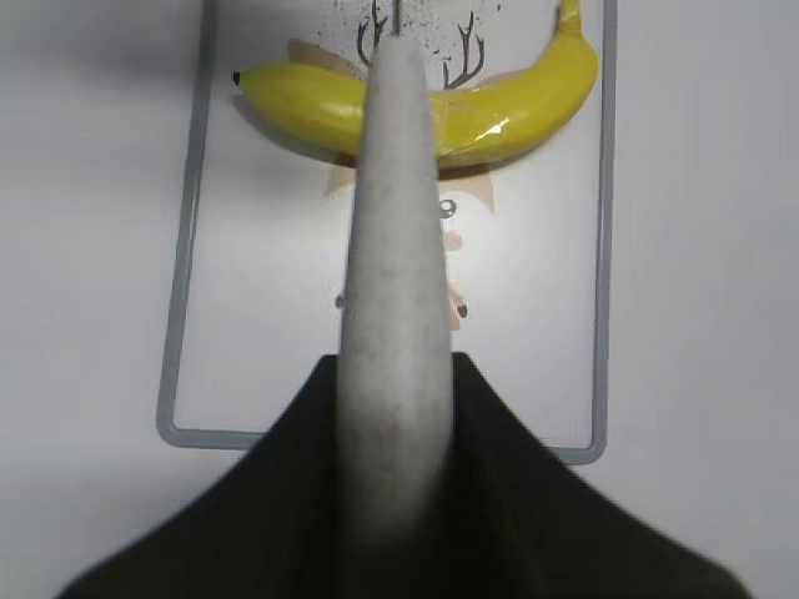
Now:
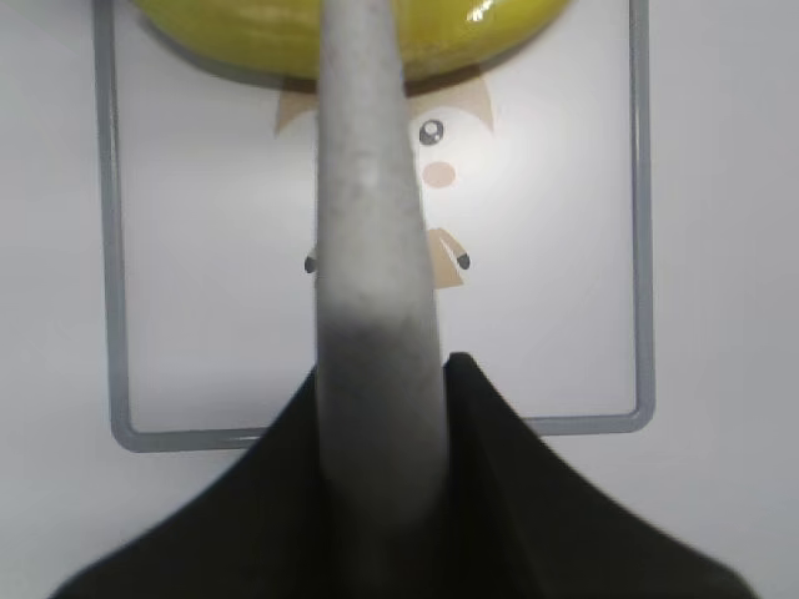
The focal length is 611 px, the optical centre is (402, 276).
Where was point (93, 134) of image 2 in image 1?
[178, 179]
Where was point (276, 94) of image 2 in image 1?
[330, 166]
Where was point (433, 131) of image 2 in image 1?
[448, 208]
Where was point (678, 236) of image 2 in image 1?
[629, 312]
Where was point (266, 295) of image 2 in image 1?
[301, 323]
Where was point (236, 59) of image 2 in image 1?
[308, 137]
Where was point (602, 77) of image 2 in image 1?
[579, 185]
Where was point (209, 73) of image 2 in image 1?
[279, 144]
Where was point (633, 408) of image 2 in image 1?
[589, 445]
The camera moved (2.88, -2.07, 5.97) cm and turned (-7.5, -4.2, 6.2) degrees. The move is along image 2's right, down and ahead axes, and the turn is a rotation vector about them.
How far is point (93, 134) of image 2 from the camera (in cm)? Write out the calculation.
In image 1: (178, 179)
Lens distortion: small
Corrected for the turn = (178, 179) rotated by (7.5, 4.2, -6.2) degrees = (209, 121)
Parallax in x = 209 - 93 = 116 px
Pixels from centre = 209 - 402 = -193 px
Depth = (focal length * move right - pixels from centre * move ahead) / parallax = (611 * 2.88 - (-193) * 5.97) / 116 = (1759.68 - (-1152.21)) / 116 = 2911.89 / 116 = 25.1 cm
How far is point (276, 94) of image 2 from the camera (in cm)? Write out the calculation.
In image 1: (330, 166)
Lens distortion: small
Corrected for the turn = (330, 166) rotated by (7.5, 4.2, -6.2) degrees = (357, 88)
Parallax in x = 357 - 276 = 81 px
Pixels from centre = 357 - 402 = -45 px
Depth = (focal length * move right - pixels from centre * move ahead) / parallax = (611 * 2.88 - (-45) * 5.97) / 81 = (1759.68 - (-268.65)) / 81 = 2028.33 / 81 = 25.0 cm
